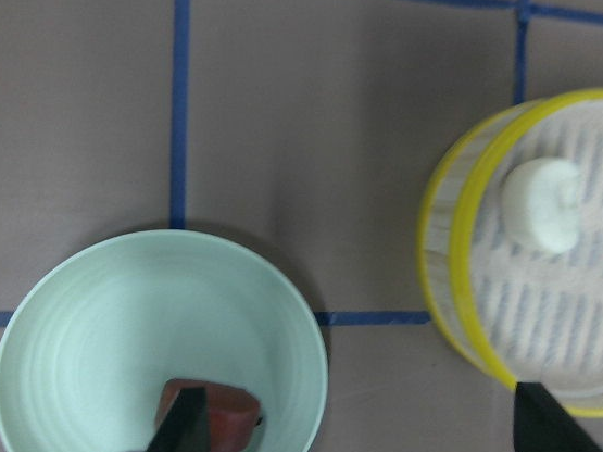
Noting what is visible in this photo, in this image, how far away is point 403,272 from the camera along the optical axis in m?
0.32

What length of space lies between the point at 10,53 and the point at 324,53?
6.89 inches

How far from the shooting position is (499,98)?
322mm

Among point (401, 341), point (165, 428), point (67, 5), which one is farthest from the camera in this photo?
point (401, 341)

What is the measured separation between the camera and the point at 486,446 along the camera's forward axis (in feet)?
1.15

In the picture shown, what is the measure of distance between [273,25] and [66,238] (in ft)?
0.57

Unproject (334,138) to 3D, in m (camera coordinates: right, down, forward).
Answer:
(0.020, -0.054, 0.309)

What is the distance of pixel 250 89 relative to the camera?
29.9cm

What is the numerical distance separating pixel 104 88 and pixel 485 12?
0.24m

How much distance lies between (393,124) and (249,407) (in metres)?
0.20

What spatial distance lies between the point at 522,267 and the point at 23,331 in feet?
0.98

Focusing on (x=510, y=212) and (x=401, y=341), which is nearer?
(x=510, y=212)

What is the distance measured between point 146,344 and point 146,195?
0.296ft

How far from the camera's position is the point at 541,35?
1.053 ft

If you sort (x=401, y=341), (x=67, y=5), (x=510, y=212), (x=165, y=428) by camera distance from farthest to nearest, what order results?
(x=401, y=341)
(x=510, y=212)
(x=67, y=5)
(x=165, y=428)

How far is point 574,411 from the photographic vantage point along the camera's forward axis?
323 mm

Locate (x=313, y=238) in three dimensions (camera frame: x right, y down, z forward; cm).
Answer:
(0.8, 0.8, 31.4)

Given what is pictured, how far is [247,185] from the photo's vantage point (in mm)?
305

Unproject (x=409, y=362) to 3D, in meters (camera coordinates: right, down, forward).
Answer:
(0.071, 0.090, 0.332)

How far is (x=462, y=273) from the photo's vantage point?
0.28 meters

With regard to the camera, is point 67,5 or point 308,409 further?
point 308,409

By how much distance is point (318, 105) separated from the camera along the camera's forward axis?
1.003 ft
